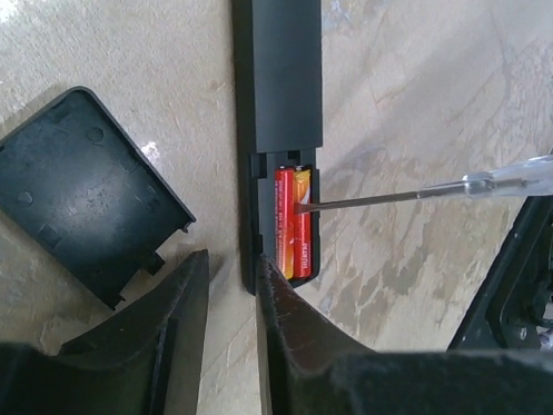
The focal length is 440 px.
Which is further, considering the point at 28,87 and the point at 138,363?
the point at 28,87

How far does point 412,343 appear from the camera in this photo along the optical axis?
264mm

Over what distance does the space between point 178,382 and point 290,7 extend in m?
0.128

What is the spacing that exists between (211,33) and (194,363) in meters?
0.106

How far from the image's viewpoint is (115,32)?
12.5 centimetres

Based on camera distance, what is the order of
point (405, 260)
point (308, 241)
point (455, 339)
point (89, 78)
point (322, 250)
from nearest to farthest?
point (89, 78) → point (308, 241) → point (322, 250) → point (405, 260) → point (455, 339)

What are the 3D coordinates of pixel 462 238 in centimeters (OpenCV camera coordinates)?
(12.2, 2.0, 29.2)

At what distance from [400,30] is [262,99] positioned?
0.358 feet

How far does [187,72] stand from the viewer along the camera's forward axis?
0.143m

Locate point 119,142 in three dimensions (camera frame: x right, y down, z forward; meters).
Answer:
(-0.047, -0.019, 0.126)

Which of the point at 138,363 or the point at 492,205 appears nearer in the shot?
the point at 138,363

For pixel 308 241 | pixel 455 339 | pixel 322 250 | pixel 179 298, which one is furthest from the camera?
pixel 455 339

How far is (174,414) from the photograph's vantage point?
0.086 m

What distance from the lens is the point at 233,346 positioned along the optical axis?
0.171 meters

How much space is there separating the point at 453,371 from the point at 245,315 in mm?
145

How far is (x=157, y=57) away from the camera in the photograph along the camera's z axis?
0.135 meters

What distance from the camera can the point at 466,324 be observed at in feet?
1.010

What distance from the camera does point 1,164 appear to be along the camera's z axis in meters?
0.106

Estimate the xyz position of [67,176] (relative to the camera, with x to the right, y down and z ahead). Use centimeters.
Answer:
(-5.8, -0.9, 11.7)

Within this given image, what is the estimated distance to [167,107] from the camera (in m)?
0.140

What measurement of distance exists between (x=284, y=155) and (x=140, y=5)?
7.0cm

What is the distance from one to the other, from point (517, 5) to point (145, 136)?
0.987 ft

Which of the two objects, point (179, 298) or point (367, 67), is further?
point (367, 67)
